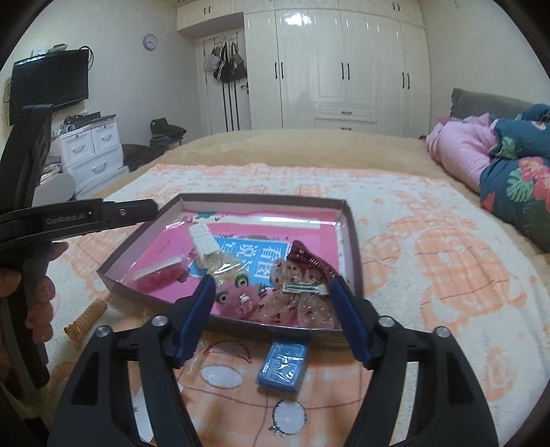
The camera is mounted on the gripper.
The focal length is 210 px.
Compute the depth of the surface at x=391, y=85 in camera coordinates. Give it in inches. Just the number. 73.2
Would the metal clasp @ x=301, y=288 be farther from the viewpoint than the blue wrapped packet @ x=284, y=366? yes
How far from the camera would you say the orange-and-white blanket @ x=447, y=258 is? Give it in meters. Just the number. 0.231
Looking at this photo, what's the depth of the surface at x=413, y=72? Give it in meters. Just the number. 1.671
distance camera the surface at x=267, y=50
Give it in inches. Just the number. 75.9
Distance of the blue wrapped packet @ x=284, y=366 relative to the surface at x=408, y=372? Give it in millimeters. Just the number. 111
